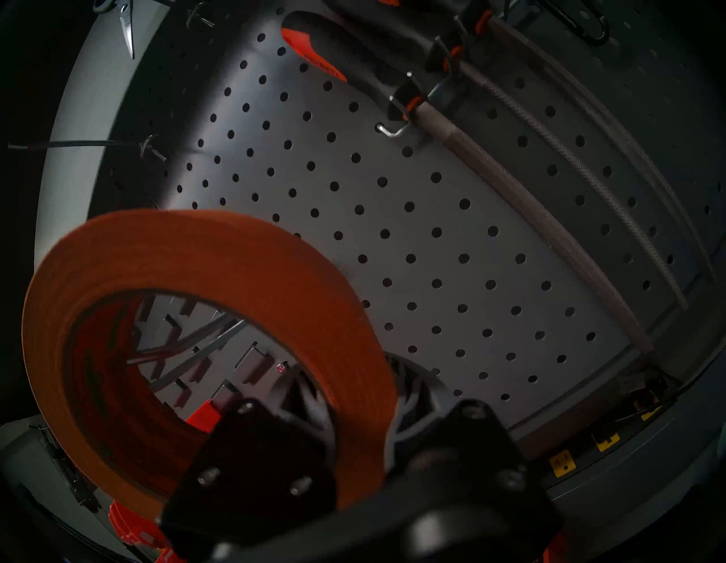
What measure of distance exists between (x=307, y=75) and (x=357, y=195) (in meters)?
0.095

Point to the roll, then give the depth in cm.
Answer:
[235, 251], 6.1 cm

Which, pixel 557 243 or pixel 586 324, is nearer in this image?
pixel 557 243

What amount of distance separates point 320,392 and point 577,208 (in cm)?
18.1

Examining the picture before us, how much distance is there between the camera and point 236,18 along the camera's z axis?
185 millimetres

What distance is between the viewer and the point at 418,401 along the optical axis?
0.080 m

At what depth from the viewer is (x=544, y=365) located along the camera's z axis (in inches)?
7.24

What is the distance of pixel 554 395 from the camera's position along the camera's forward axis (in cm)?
18.6

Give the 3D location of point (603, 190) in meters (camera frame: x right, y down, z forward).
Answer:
(0.129, -0.046, 0.124)

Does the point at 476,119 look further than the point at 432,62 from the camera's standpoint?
Yes

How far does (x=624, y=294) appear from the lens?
154 mm

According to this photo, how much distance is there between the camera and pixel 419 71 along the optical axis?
14.5 cm

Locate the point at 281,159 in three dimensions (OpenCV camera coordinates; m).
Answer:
(-0.059, -0.092, 0.206)

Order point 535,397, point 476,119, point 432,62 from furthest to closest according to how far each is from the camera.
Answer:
point 535,397 → point 476,119 → point 432,62

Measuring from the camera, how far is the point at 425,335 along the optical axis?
0.680ft

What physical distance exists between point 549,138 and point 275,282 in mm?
157

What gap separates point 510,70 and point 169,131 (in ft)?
0.940

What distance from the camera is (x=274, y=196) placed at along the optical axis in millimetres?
216
